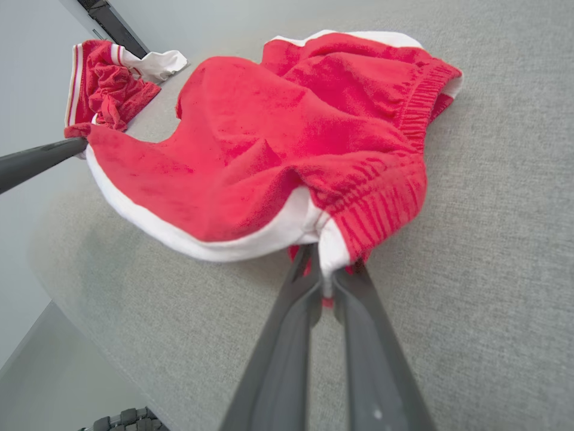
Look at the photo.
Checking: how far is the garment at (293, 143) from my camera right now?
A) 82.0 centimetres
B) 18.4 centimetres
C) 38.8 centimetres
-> B)
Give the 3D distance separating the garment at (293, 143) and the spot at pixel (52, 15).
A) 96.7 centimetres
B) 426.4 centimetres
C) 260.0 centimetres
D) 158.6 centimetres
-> A)
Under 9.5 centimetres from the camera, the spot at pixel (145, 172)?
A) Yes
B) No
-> B)
